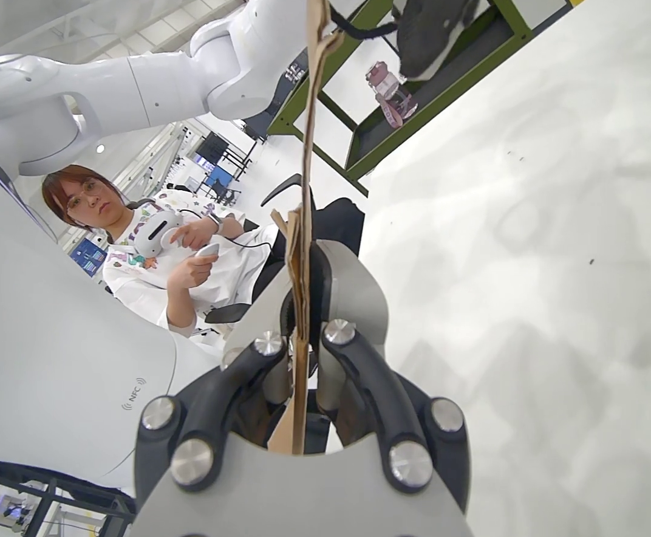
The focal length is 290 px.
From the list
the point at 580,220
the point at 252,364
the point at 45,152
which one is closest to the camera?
the point at 252,364

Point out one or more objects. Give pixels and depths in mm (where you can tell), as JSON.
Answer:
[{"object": "pink bottle", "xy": [387, 89], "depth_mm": 907}, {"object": "green-framed rack", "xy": [451, 64]}]

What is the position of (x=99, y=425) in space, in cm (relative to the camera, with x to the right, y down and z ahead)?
(-25.4, 17.7, 30.5)

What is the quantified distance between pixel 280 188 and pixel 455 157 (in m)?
0.693

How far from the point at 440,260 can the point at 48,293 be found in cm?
42.6

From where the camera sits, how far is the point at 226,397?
0.068 meters

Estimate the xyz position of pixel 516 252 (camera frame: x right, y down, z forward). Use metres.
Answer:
(0.177, -0.015, 0.267)

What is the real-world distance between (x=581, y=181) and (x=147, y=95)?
0.492 m

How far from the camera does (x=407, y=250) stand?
0.391 meters

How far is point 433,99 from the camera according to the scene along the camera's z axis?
837 millimetres

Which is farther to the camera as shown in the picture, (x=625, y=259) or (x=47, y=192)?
(x=47, y=192)

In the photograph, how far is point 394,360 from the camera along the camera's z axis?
0.322 metres

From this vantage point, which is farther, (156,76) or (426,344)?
(156,76)

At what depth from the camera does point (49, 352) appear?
27.4cm

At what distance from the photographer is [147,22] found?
4.712m

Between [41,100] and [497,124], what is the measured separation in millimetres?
561

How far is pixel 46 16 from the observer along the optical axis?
10.934 feet

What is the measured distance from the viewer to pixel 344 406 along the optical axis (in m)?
0.079
